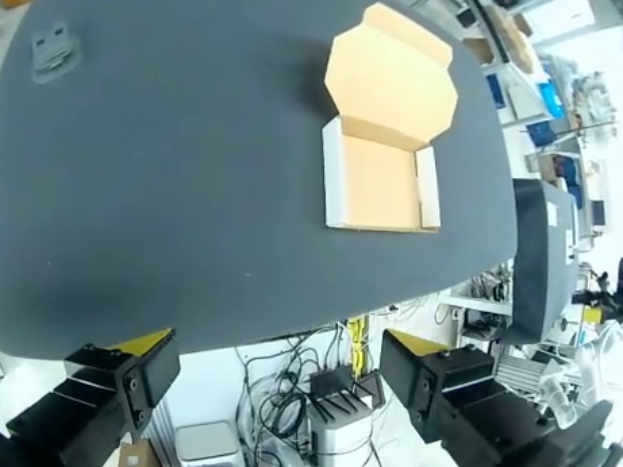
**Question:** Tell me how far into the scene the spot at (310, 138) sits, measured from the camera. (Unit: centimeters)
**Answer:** 38.2 cm

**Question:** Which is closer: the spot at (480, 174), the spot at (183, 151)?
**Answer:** the spot at (183, 151)

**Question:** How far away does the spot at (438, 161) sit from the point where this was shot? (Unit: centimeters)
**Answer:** 51.9 cm

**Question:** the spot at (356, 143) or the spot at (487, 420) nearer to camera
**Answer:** the spot at (487, 420)

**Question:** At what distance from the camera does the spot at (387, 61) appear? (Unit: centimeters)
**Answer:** 34.3 cm

